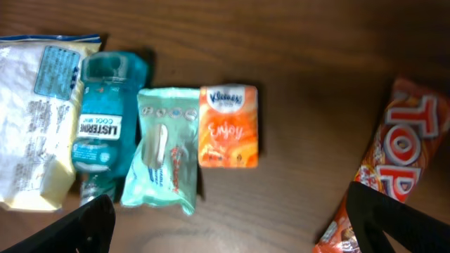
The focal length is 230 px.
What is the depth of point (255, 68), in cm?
23.7
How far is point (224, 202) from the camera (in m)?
0.230
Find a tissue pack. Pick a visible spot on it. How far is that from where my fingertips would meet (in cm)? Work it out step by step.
Where the fingertips would meet: at (222, 209), depth ≈ 9.5 cm
Tissue pack: at (228, 126), depth ≈ 20.4 cm
Forward = object depth - fingertip depth = 20.4 - 9.5 = 10.9 cm
Right of the fingertips ≈ 0.5 cm
Down from the fingertips ≈ -3.4 cm
Straight-line distance = sqrt(forward^2 + right^2 + down^2) = sqrt(10.9^2 + 0.5^2 + (-3.4)^2) = 11.4 cm
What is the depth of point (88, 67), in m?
0.246
